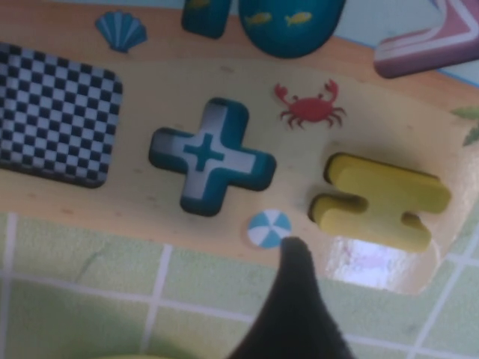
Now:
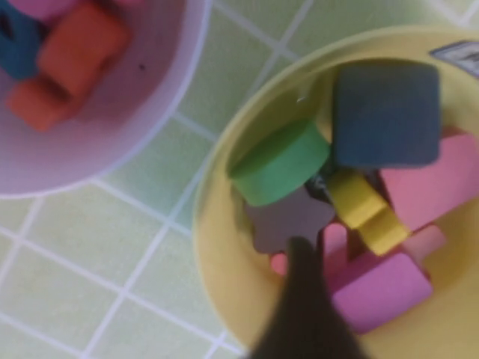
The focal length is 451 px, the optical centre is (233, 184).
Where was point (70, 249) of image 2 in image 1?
out of view
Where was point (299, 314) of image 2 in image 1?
on the gripper
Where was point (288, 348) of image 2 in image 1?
on the gripper
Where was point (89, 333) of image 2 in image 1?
out of view
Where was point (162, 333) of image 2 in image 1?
out of view
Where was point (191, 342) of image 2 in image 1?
out of view
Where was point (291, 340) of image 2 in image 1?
on the gripper
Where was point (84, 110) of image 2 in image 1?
out of view
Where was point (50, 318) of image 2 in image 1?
out of view
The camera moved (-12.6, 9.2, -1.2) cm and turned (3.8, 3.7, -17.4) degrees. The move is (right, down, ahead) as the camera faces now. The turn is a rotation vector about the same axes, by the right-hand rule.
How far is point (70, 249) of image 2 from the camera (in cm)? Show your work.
Match in image 1: out of view, so can't triangulate
Estimated depth ≈ 19.2 cm
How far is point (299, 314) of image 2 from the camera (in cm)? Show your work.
Match in image 1: it moves with the camera, so can't triangulate
Estimated depth ≈ 7.8 cm
